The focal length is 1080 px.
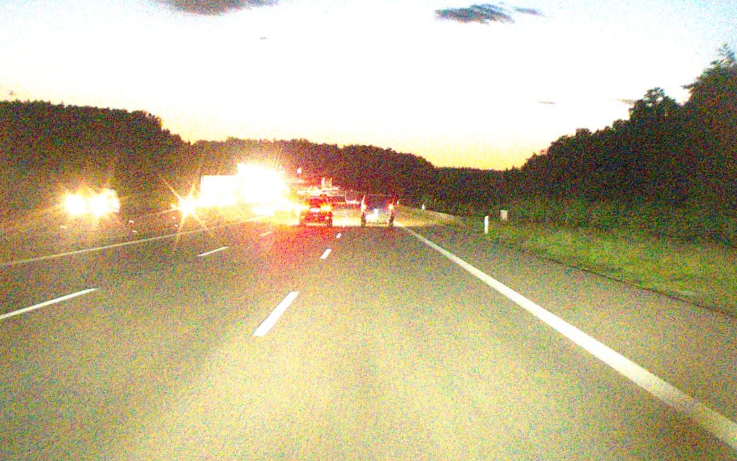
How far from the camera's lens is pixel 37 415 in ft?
26.1

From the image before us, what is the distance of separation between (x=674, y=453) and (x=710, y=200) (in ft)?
146

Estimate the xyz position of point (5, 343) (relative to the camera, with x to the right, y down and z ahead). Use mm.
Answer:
(-3944, 1166, 11916)

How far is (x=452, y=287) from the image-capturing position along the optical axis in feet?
68.8

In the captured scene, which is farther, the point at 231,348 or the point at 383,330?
the point at 383,330

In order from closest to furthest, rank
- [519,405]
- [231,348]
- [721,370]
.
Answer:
[519,405] → [721,370] → [231,348]

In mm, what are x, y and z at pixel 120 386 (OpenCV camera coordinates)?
(-2091, 1251, 9252)

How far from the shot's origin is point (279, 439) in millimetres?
7236

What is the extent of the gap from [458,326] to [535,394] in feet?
17.0

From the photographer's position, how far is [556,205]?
3099 inches

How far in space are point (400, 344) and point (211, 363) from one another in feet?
8.02

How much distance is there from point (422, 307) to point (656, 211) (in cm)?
3468

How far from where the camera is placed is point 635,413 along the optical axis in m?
8.29

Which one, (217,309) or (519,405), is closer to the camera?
(519,405)

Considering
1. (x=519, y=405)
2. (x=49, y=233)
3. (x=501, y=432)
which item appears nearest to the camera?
(x=501, y=432)

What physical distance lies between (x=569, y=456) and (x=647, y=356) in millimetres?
4965

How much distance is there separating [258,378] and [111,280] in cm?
1254

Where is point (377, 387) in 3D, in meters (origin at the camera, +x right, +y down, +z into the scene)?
(0.08, 1.29, 9.34)

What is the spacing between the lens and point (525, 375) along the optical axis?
10142mm

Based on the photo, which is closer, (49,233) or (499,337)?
(499,337)

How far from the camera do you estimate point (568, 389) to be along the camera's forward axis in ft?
30.9

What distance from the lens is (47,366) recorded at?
1025 centimetres

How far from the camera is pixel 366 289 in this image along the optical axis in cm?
2037
